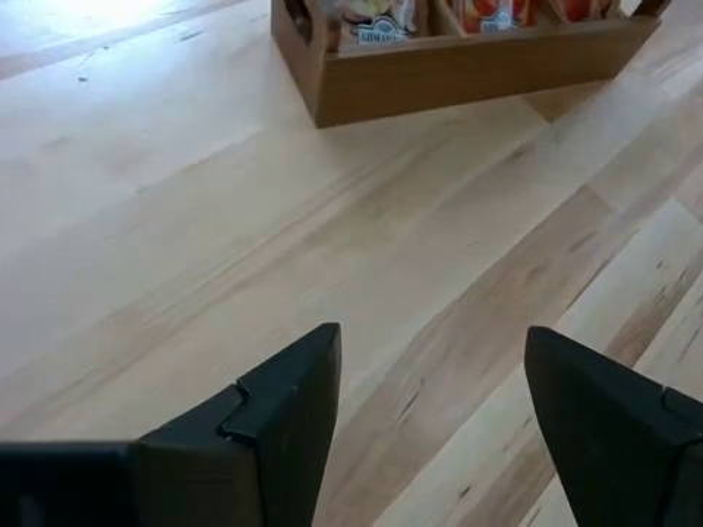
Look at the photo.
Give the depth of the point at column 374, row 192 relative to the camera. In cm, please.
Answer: 25.2cm.
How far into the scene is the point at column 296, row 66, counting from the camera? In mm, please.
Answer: 266mm.
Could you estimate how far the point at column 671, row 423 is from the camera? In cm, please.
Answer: 5.8cm.
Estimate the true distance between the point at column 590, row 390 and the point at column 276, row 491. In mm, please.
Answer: 51mm.
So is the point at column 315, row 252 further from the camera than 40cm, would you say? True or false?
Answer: False.
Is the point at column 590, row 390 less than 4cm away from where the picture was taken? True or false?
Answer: False.
